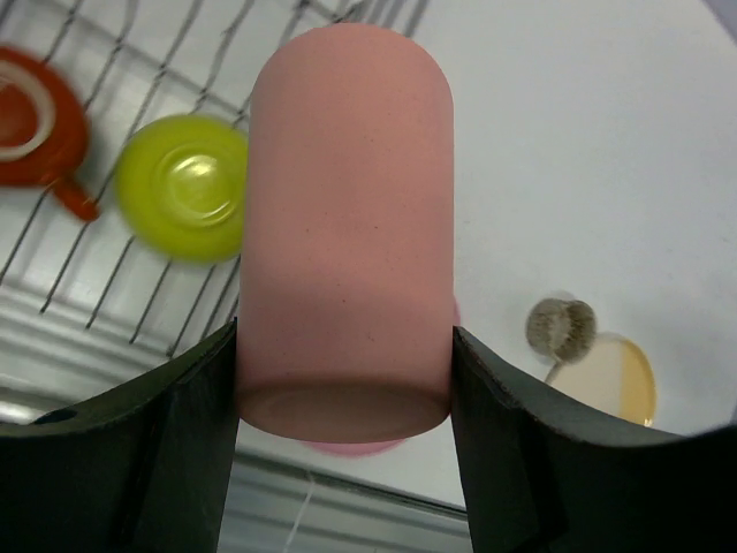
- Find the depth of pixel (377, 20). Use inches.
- 15.8 inches
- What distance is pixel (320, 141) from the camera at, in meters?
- 0.117 meters
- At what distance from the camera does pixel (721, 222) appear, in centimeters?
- 64.0 centimeters
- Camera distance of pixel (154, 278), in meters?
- 0.352 meters
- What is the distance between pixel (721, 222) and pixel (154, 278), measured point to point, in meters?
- 0.739 meters
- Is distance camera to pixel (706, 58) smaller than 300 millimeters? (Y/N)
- N
